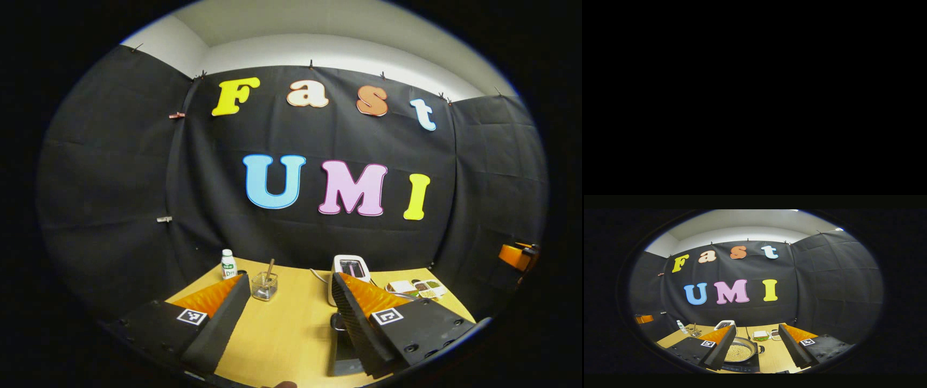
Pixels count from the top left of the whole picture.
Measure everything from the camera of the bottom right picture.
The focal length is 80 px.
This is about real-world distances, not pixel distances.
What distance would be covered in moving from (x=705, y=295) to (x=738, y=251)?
0.681 m

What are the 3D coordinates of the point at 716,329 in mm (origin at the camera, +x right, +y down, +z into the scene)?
(-288, 266, 508)

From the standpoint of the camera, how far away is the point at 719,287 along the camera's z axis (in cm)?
77.9

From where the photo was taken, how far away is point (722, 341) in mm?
80

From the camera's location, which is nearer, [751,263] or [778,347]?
[778,347]

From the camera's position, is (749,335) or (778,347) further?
(749,335)

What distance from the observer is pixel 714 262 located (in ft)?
2.417

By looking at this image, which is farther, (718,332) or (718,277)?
(718,277)

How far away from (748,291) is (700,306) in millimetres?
603

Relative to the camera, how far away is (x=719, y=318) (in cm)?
81.8

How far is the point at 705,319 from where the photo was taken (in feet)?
2.616

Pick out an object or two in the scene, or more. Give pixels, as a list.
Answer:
- open table [771, 358]
- pot [740, 351]
- induction cooktop [750, 366]

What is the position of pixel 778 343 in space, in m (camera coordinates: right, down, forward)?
(0.157, 0.361, 0.456)

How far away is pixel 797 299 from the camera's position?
0.904 m

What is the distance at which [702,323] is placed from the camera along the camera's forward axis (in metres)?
0.796

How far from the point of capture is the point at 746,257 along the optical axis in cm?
77.7

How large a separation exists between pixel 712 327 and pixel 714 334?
2.943 ft

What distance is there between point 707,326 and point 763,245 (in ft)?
4.343
